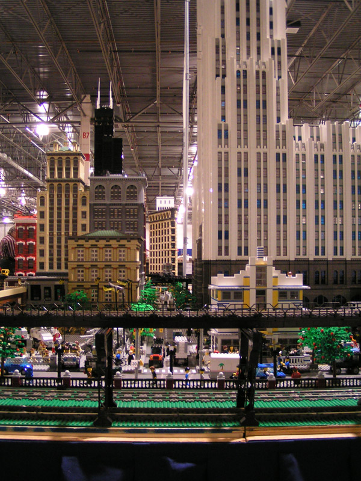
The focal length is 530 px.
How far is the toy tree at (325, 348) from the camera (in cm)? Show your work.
Opposite edges: (299, 339), (352, 339)
Physical size ≈ 12.7 cm
Size in the image = 352 − 299 = 53 px
Distance from the camera = focal length × physical size ÷ size in the image = 530 × 12.7 ÷ 53 = 127.0 cm
